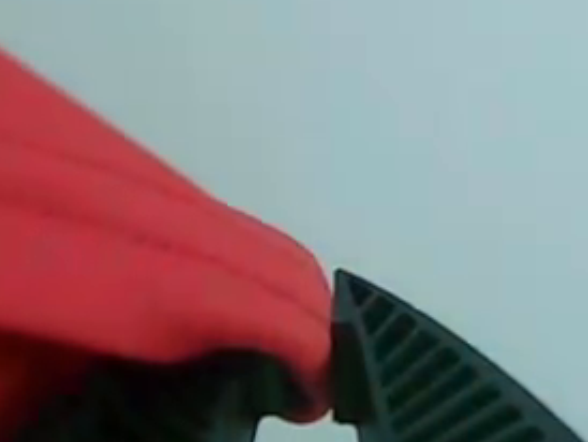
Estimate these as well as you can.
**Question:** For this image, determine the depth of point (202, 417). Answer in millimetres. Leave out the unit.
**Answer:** 106

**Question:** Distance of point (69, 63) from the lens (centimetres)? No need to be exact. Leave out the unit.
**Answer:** 30

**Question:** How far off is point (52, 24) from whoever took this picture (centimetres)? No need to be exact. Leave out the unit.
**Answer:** 29

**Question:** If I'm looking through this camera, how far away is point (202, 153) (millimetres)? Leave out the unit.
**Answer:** 318

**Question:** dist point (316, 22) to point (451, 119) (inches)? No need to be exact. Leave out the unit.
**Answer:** 2

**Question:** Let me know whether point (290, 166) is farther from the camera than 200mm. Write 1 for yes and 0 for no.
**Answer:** 1

